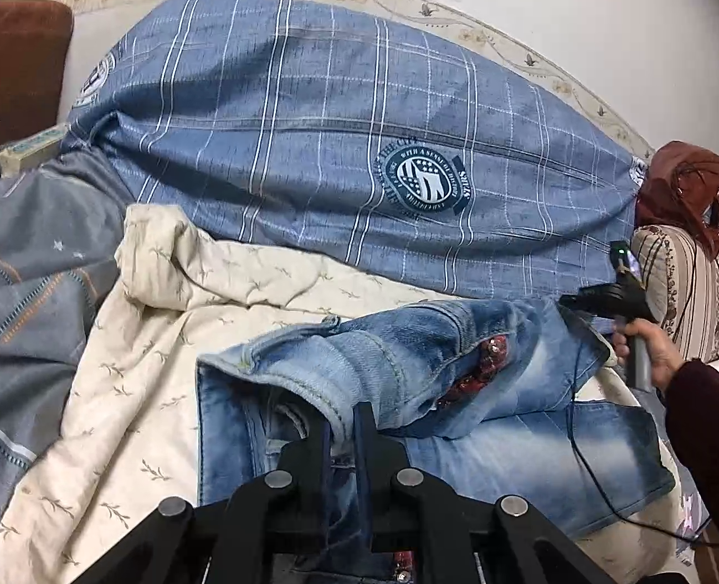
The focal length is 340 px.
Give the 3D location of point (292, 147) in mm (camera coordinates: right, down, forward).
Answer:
(-93, -211, 455)

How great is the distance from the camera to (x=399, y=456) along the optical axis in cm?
9.2

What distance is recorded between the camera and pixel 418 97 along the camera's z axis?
0.466 metres

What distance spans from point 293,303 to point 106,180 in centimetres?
33.5

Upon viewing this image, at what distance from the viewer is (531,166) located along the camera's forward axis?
0.525 meters

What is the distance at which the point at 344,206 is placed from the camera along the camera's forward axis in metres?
0.467

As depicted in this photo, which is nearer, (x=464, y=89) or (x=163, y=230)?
(x=163, y=230)

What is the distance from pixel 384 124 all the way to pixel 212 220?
0.951ft

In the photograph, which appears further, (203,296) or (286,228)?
(286,228)

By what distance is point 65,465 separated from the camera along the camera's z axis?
15.7 centimetres

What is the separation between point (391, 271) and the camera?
50.4cm

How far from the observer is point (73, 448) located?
17.3 cm

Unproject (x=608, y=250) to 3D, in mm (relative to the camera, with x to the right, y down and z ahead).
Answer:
(536, -103, 586)

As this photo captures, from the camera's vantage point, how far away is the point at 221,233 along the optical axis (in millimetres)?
454

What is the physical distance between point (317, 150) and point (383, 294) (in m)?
0.230

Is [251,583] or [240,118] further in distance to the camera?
[240,118]

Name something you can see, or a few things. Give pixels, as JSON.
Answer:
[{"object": "floral border strip", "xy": [520, 53]}, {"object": "white wall", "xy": [586, 5]}]

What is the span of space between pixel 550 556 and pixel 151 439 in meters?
0.284
